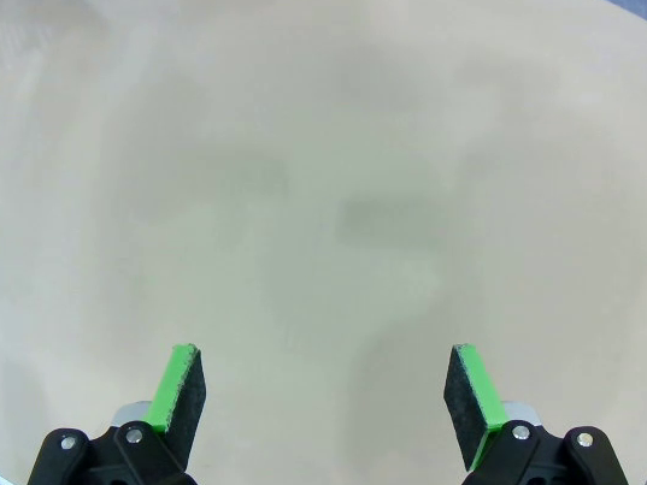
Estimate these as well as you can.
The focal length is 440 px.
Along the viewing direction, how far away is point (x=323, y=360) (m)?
about 0.305 metres

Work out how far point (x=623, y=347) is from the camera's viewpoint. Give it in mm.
about 292 millimetres

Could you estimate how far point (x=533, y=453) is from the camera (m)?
about 0.079 metres

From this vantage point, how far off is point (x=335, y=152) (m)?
about 0.309 metres

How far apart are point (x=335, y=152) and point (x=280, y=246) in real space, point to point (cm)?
about 7.8 centimetres

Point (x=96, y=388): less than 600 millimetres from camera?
yes

